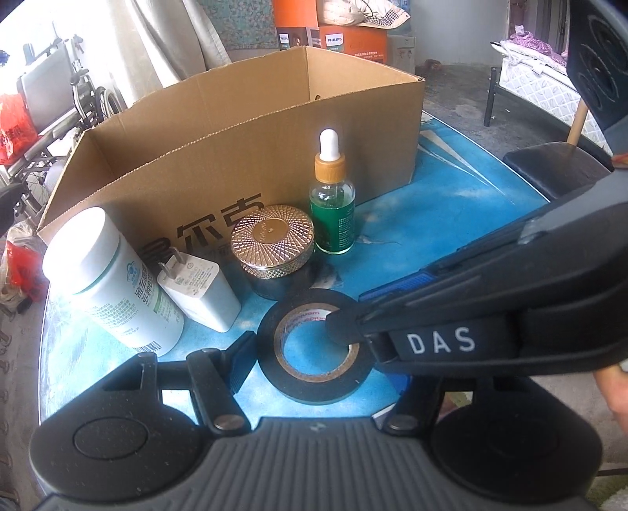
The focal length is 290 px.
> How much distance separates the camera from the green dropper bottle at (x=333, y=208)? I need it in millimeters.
204
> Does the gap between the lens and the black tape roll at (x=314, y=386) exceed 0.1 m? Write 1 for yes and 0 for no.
1
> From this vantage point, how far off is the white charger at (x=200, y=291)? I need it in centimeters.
17.2
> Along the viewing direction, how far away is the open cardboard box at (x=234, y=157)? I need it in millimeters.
178
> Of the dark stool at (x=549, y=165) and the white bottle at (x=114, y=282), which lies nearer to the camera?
white bottle
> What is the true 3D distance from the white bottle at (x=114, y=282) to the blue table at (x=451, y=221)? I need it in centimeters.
27.7
